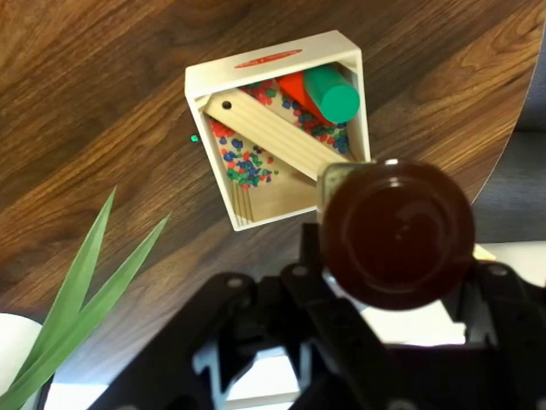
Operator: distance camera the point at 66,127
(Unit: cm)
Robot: 36.9
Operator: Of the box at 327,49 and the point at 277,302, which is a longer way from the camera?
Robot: box at 327,49
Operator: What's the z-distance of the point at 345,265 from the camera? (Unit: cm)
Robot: 12.5
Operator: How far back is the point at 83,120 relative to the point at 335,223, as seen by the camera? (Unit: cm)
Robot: 24.4
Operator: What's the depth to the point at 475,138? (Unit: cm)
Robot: 43.8
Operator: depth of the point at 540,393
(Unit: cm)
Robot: 6.9
